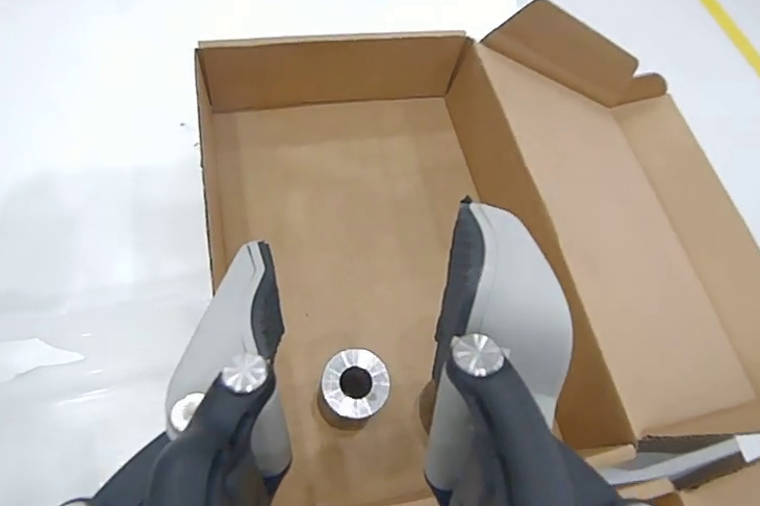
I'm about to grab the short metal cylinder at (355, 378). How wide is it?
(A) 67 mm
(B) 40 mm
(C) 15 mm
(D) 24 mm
(B)
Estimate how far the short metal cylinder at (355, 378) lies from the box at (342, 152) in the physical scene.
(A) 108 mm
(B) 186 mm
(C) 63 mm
(B)
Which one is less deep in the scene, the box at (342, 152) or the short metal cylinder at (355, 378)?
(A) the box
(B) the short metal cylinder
(B)
